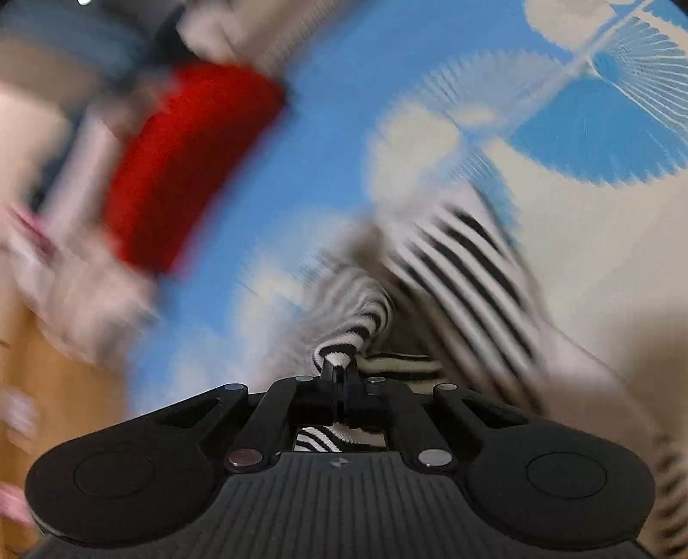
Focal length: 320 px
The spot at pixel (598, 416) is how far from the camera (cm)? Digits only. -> 14.6
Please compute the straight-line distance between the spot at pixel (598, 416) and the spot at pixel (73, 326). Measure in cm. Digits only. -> 134.5
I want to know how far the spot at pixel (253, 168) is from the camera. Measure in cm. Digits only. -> 69.9
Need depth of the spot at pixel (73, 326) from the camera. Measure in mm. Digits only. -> 855
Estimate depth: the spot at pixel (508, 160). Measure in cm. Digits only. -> 24.7
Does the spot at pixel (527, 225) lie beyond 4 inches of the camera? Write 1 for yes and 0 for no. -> 1
